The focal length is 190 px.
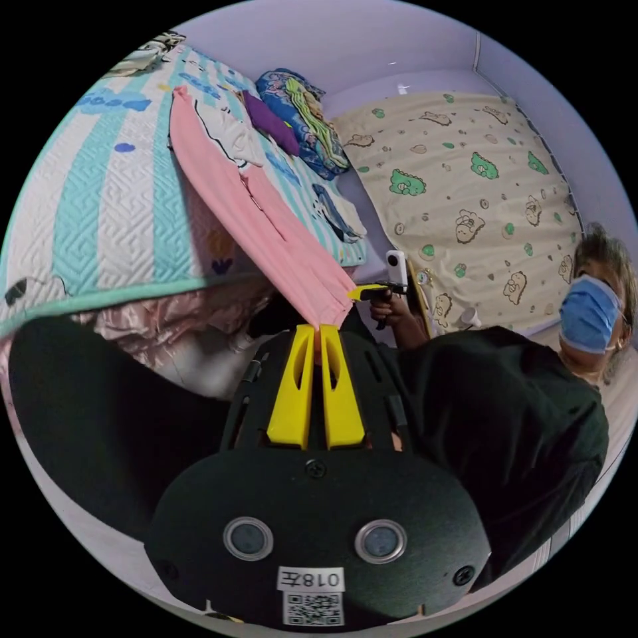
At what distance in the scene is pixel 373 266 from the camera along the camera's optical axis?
1.677 m

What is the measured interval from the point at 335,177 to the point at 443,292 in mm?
1494

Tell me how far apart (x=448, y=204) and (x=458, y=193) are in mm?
158

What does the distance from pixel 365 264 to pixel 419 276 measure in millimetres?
527

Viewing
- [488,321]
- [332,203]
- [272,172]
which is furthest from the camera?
[488,321]

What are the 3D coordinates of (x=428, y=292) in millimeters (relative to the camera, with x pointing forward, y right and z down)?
(1403, 894, -266)

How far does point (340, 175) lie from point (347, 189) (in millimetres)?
189

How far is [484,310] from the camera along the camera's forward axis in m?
1.325

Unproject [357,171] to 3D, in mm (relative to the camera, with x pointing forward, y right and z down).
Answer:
(1291, 312, -1330)

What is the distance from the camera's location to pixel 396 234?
1430 mm

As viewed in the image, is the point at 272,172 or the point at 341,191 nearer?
the point at 272,172

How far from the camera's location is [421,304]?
3.786 feet

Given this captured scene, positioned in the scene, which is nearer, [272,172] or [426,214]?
[272,172]

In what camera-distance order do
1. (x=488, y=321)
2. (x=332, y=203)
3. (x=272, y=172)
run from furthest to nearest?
1. (x=488, y=321)
2. (x=332, y=203)
3. (x=272, y=172)

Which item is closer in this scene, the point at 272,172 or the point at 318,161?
the point at 272,172

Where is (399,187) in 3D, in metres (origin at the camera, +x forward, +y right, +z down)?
(1.253, 0.666, -1.167)

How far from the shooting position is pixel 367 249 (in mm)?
1635

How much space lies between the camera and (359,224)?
54.86 inches

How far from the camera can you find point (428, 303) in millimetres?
1408

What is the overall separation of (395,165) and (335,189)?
60.6cm

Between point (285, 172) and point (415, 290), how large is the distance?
1.084 metres

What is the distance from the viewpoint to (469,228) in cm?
117.0

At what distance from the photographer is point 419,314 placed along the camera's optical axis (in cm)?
122.9
